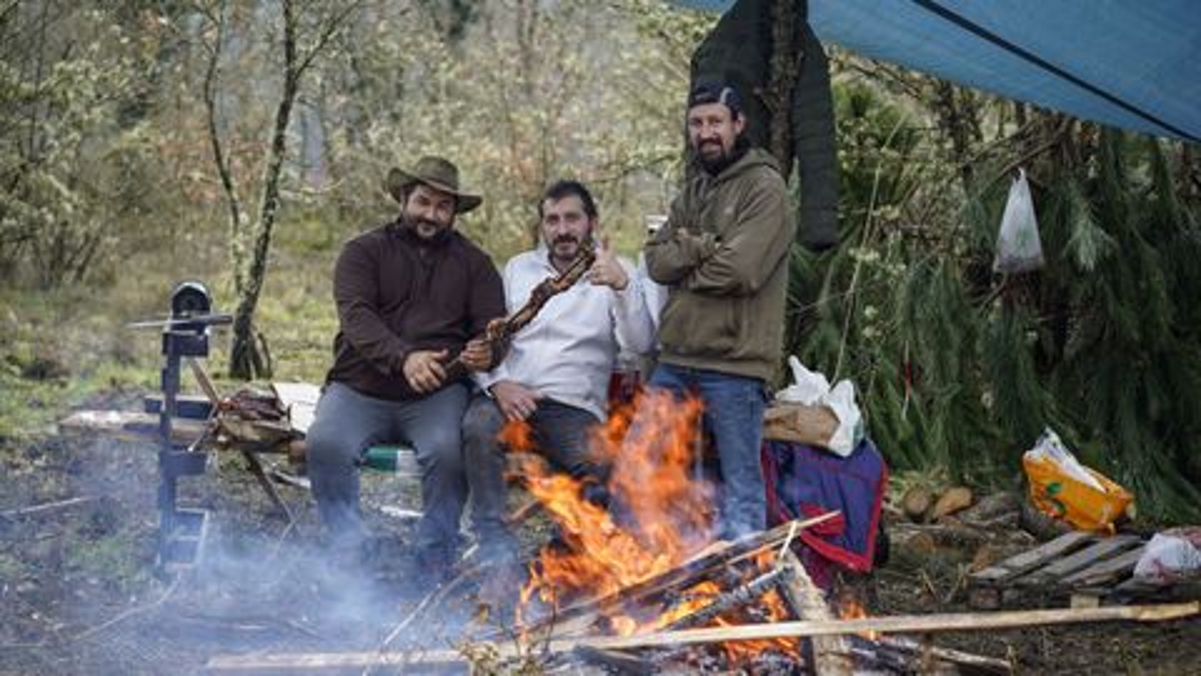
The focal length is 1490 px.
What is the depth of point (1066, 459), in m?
6.031
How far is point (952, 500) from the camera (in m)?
6.424
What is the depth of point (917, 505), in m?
6.381
